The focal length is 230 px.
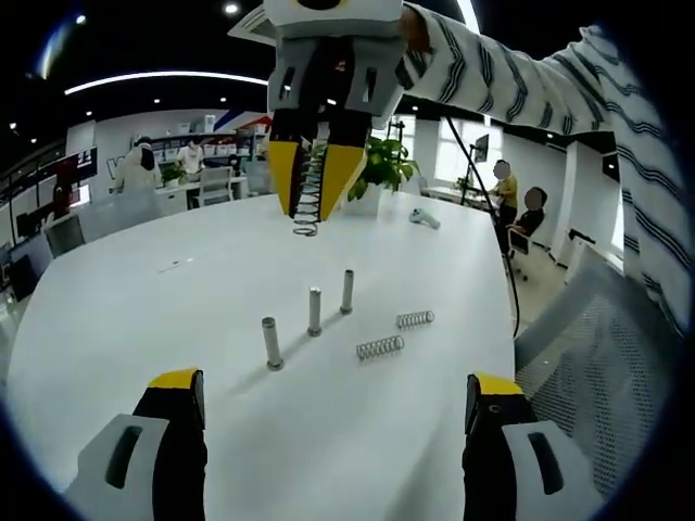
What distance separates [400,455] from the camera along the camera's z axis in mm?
129

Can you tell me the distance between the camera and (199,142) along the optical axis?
4259 millimetres

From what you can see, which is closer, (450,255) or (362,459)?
(362,459)

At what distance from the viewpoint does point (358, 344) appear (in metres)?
0.247

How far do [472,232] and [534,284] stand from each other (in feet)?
8.036

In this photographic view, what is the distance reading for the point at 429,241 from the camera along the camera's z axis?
2.034 ft

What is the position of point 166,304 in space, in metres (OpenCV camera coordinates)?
(-0.262, 0.052, 0.270)

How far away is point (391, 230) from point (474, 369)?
53.8cm

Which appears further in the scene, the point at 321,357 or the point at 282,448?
the point at 321,357

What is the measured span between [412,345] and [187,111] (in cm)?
643.1

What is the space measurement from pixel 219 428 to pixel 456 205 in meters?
1.864

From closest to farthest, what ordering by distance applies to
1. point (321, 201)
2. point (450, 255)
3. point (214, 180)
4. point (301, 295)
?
point (321, 201)
point (301, 295)
point (450, 255)
point (214, 180)

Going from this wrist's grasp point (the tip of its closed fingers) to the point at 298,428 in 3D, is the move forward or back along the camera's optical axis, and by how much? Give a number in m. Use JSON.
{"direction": "forward", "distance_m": 0.035}

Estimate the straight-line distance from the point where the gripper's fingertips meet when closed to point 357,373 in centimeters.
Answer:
10.3

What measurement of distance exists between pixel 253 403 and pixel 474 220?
1.267m

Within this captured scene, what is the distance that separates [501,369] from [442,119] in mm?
5930

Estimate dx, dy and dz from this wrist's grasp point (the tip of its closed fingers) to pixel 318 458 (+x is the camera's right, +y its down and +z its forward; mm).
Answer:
(-20, 81, 11)

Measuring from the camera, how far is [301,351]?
0.232 meters

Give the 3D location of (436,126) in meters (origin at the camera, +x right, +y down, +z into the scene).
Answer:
(2.303, -3.471, 4.400)

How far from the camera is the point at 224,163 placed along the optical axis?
4.678 m

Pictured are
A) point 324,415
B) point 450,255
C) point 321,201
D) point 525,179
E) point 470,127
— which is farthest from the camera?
point 470,127

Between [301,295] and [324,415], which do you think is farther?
[301,295]

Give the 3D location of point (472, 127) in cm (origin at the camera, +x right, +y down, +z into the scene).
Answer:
(309.3, -333.5, 393.2)

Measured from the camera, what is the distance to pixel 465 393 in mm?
181

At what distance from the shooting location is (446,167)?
179.35 inches

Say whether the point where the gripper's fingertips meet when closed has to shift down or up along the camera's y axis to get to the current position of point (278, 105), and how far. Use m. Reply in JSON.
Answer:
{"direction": "up", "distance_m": 0.159}

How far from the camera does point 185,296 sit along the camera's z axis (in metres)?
0.295
